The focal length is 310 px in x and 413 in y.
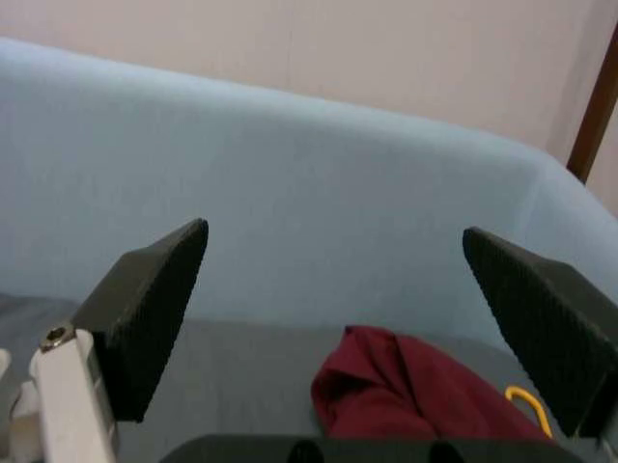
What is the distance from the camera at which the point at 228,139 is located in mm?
630

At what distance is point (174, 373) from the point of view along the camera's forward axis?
1.624ft

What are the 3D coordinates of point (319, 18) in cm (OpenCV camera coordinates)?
(2.8, -35.8, 68.4)

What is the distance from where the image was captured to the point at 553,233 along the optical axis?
0.661 meters

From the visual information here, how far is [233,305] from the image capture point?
2.356 ft

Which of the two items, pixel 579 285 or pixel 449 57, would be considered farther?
pixel 449 57

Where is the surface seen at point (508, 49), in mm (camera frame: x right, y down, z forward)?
(490, -338, 748)

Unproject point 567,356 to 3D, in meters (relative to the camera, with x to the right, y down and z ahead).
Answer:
(0.070, 0.024, 0.082)

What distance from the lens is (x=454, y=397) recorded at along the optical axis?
1.361ft

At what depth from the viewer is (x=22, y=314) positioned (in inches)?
20.76

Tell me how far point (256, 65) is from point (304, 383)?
0.519 meters

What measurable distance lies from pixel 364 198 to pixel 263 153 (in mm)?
230

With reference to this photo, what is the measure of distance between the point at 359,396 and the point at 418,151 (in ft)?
1.387

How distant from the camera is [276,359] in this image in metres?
0.565

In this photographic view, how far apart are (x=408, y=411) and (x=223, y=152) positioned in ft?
1.583

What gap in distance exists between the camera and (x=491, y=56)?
74.8cm

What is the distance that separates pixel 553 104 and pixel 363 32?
0.535 meters

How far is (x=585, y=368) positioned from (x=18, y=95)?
788 mm

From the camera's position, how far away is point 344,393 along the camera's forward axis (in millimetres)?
446

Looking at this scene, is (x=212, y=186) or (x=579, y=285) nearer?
(x=579, y=285)
